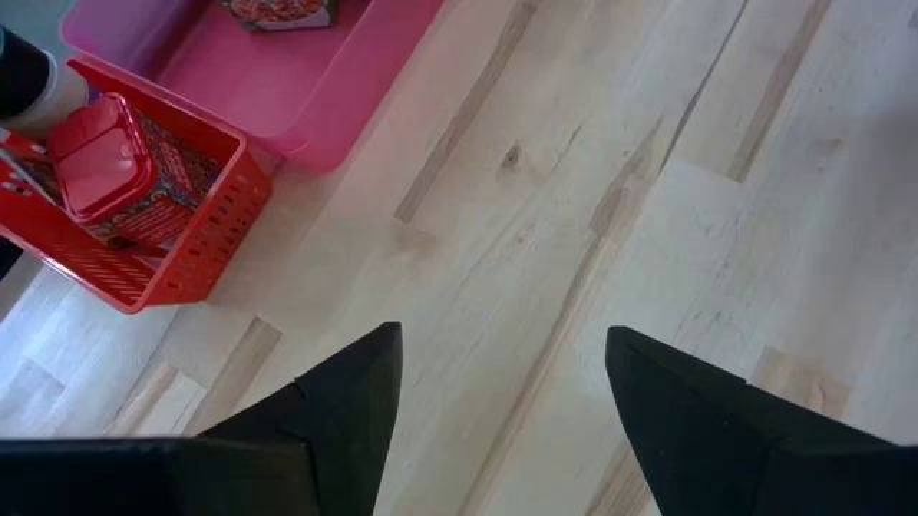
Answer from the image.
jaw tips to the pink bin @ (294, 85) forward along the gripper's axis:
26 cm
end effector tip to the red-lidded box @ (135, 178) distance:
22 cm
gripper aim correction toward the pink bin:
left 13 cm; up 6 cm
